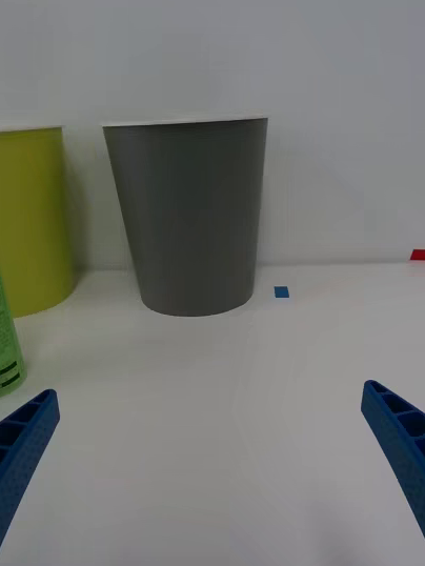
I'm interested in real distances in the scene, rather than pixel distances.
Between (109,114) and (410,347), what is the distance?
1.645ft

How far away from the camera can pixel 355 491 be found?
0.27m

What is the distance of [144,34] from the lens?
0.55m

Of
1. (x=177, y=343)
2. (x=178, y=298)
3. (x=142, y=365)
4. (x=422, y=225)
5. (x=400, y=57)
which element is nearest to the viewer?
(x=142, y=365)

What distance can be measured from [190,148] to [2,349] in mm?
265

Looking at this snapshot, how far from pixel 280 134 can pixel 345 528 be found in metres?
0.51

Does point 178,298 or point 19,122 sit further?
point 19,122

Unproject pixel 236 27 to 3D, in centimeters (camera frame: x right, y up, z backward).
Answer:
(3.2, 34.3, -54.5)

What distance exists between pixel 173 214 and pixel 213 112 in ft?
0.71

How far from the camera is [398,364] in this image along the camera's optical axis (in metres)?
0.41

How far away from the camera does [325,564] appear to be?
0.23 m

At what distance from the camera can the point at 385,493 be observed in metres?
0.27

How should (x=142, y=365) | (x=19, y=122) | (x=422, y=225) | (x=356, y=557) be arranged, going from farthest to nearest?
(x=422, y=225), (x=19, y=122), (x=142, y=365), (x=356, y=557)

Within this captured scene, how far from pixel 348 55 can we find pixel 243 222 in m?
0.29

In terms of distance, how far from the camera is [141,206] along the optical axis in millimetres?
471

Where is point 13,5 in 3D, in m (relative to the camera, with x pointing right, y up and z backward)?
(-0.266, 0.370, -0.539)

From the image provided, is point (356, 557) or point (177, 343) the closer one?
point (356, 557)

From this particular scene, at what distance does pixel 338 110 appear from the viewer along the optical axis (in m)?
0.58

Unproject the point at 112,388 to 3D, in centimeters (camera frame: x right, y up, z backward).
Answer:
(-9.4, -9.9, -38.8)

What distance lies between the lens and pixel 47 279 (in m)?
0.55

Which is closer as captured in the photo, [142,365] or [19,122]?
[142,365]

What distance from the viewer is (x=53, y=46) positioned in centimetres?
55.8

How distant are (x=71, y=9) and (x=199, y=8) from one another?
172 mm
